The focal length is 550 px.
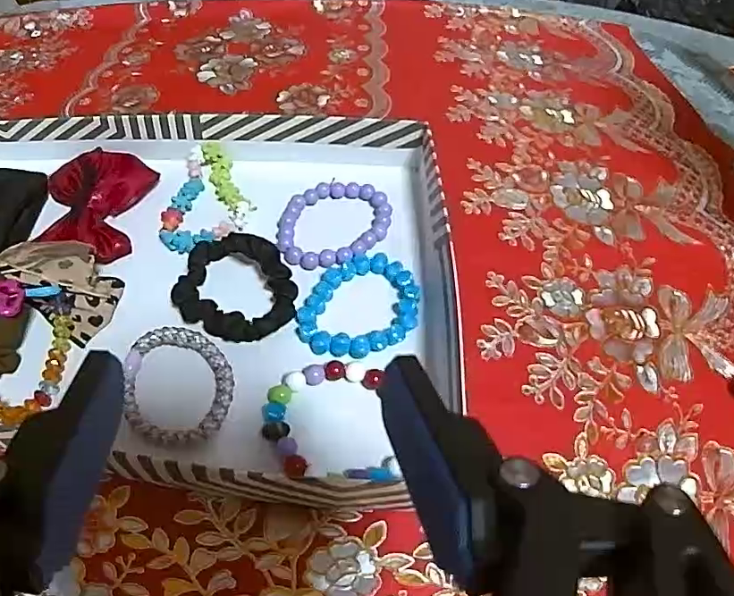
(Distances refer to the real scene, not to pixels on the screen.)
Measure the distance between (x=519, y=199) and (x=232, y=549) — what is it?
26.4cm

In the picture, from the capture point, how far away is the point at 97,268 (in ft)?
0.928

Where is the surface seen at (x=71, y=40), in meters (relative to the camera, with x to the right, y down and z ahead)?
(-0.321, -0.284, 0.492)

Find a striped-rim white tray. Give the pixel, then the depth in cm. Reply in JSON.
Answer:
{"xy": [438, 256], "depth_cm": 27.9}

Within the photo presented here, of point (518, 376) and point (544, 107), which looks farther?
point (544, 107)

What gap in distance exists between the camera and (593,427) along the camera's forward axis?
0.245 m

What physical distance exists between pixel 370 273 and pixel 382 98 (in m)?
0.189

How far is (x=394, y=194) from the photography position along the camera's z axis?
33.7 centimetres

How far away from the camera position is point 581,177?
1.190 feet

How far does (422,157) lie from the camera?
1.097 ft

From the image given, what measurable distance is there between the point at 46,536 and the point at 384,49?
0.494 metres

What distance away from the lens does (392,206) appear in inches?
12.95

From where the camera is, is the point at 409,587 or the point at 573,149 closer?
the point at 409,587

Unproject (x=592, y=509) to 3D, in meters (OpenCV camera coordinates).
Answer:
(0.037, 0.034, 0.078)

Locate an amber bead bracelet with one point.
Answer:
[4,372]

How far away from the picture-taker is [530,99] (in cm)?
42.9

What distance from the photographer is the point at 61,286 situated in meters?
0.245

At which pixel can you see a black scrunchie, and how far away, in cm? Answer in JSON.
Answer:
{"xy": [234, 284], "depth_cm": 28.4}

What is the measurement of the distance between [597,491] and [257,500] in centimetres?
15.0

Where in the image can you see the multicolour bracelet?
[317,416]

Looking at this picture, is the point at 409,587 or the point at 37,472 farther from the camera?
the point at 409,587
